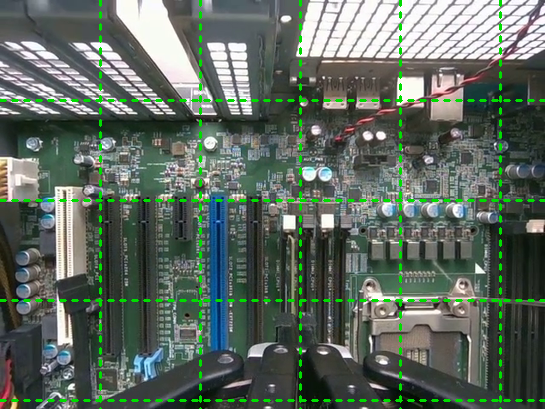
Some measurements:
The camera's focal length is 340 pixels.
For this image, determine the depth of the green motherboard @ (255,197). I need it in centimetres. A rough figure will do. Close to 19cm.
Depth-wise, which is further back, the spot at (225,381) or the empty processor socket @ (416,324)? The empty processor socket @ (416,324) is the more distant one.
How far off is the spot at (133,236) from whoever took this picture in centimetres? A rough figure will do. The camera is 19cm from the spot at (133,236).
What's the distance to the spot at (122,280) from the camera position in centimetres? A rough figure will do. 19cm from the camera.
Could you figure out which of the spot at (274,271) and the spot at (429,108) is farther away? The spot at (274,271) is the more distant one.
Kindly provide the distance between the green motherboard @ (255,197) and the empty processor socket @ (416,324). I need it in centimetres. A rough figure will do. 12cm or so.
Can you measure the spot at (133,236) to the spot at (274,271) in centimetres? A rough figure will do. approx 8cm
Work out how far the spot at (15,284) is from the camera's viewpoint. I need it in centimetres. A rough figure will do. 19cm or so.
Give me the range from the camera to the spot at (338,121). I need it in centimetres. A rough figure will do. Looks like 19cm.
